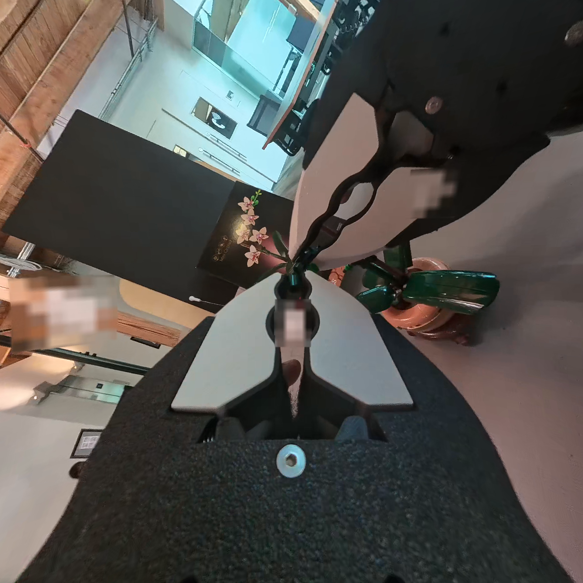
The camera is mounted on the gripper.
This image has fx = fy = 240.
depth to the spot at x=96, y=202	482 millimetres
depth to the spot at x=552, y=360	197 millimetres
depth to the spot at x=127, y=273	481 millimetres
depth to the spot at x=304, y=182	136 millimetres
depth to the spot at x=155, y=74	4298 millimetres
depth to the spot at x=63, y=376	4969 millimetres
